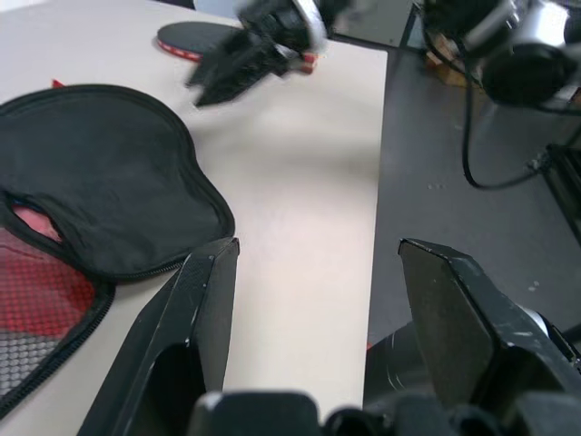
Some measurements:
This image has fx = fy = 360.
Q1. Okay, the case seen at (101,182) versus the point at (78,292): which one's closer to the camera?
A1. point at (78,292)

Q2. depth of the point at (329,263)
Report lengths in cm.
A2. 26.6

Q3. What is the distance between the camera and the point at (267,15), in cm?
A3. 26.3

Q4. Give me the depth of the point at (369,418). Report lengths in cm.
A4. 5.6

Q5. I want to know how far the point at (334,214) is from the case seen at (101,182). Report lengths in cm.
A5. 19.3

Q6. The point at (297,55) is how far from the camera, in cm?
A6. 28.8

